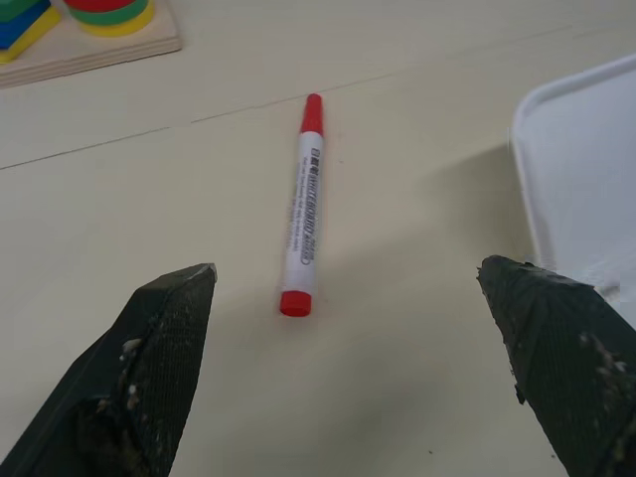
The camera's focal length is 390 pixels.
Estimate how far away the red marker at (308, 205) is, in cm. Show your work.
Real size ≈ 1.3 cm
Edges: (293, 204), (318, 207)
Size in pixels = √((318 − 293)² + (207 − 204)²) = 25 px
Distance from the camera = focal length × real size / size in pixels = 390 × 1.3 / 25 = 20.3 cm
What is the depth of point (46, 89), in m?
0.25
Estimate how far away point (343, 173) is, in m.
0.22
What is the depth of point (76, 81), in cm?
25.3
